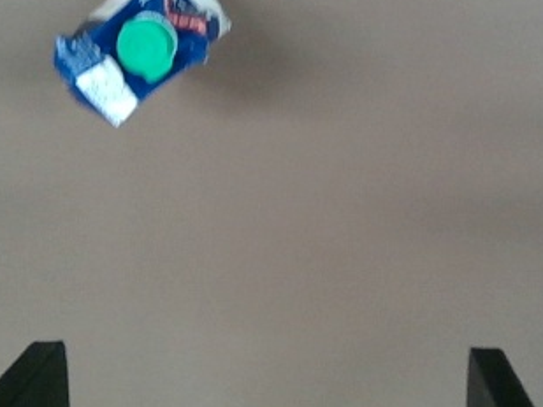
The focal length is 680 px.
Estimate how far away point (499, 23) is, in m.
0.593
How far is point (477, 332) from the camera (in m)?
0.664
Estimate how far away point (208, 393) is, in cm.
66.7
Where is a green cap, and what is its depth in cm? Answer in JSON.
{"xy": [148, 39], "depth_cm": 38.9}
